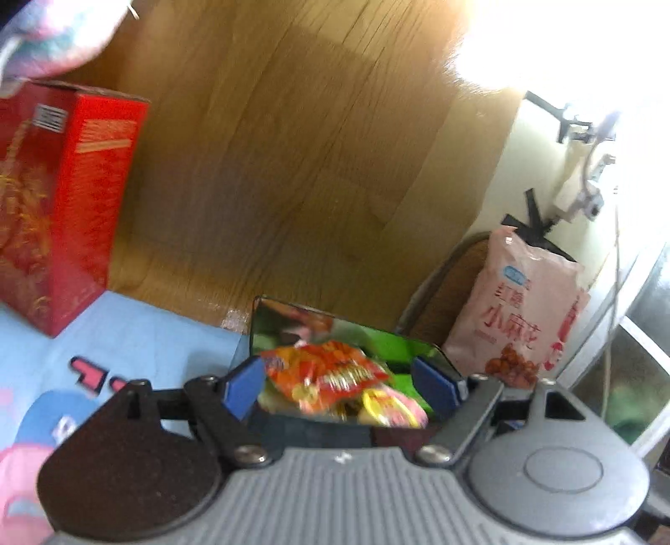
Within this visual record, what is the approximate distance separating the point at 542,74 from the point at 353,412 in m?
0.46

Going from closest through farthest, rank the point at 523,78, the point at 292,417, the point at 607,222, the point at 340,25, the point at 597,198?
the point at 292,417
the point at 340,25
the point at 523,78
the point at 597,198
the point at 607,222

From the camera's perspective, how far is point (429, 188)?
1.013ft

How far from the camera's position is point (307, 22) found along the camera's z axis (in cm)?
21.1

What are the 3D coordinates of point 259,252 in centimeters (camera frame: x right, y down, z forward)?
(-8.9, -3.9, 32.4)

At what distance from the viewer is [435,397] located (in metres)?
0.12

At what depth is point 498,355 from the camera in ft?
1.16

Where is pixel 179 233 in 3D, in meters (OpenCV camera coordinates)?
(-0.172, -0.058, 0.294)

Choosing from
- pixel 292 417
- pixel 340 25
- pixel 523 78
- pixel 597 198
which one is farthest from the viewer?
pixel 597 198

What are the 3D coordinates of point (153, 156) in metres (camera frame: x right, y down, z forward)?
(-0.188, -0.131, 0.247)

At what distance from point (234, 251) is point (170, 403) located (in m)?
0.25

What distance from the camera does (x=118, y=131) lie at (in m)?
0.17

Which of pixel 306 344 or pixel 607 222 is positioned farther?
pixel 607 222

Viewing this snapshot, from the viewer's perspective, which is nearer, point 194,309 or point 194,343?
point 194,343

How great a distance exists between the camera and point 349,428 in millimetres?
165

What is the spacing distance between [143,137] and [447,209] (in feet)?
1.08

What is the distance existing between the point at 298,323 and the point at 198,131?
204 mm

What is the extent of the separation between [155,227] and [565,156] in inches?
21.51

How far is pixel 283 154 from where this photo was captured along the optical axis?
0.897 ft

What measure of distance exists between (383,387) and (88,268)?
277 mm

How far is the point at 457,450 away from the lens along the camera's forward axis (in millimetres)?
61

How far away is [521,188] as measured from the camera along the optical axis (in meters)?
0.36
